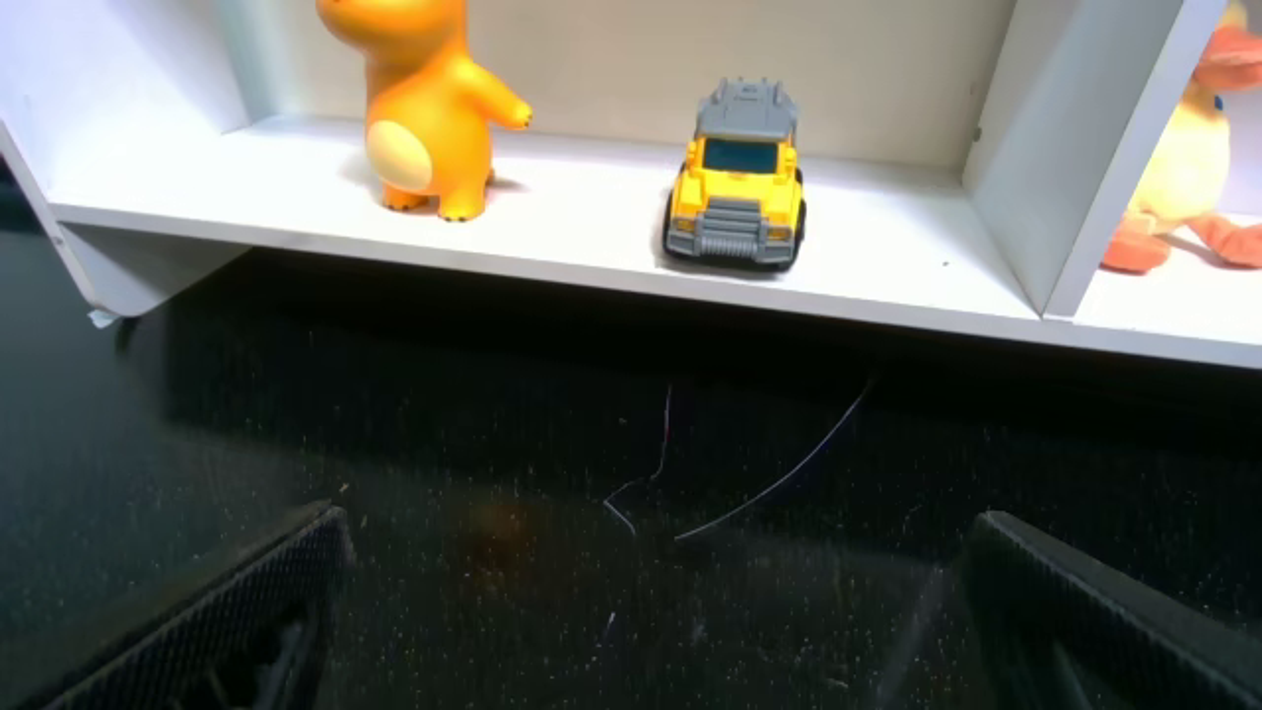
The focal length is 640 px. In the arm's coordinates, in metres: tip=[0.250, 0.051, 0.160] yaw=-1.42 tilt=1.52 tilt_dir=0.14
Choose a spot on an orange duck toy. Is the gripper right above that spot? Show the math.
Orange duck toy: at (419, 99)
Going straight down, the gripper lands: below the picture
Error right in the picture ≈ -0.113 m
Error up in the picture ≈ 0.255 m
Picture right, in the arm's axes = (cos(yaw), sin(yaw)) = (cos(-1.42), sin(-1.42)) = (0.150, -0.989)
Picture up, in the arm's axes = (-sin(yaw), cos(yaw)) = (0.989, 0.150)
Move = error right × picture right + error up × picture up = -0.113 × (0.150, -0.989) + 0.255 × (0.989, 0.150) = (0.235, 0.150) m
New position = tip + move = (0.250, 0.051) + (0.235, 0.150) = (0.485, 0.201) m
Distance to move = √(0.235² + 0.150²) = 0.279 m
Lined up (within 0.02 m)? 0.279 ≥ 0.02, so no
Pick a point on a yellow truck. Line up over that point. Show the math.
Yellow truck: at (740, 174)
Going straight down, the gripper lands: below the picture
Error right in the picture ≈ 0.038 m
Error up in the picture ≈ 0.208 m
Picture right, in the arm's axes = (cos(yaw), sin(yaw)) = (cos(-1.42), sin(-1.42)) = (0.150, -0.989)
Picture up, in the arm's axes = (-sin(yaw), cos(yaw)) = (0.989, 0.150)
Move = error right × picture right + error up × picture up = 0.038 × (0.150, -0.989) + 0.208 × (0.989, 0.150) = (0.211, -0.006) m
New position = tip + move = (0.250, 0.051) + (0.211, -0.006) = (0.461, 0.045) m
Distance to move = √(0.211² + (-0.006)²) = 0.211 m
Already lined up (within 0.02 m)? 0.211 ≥ 0.02, so no
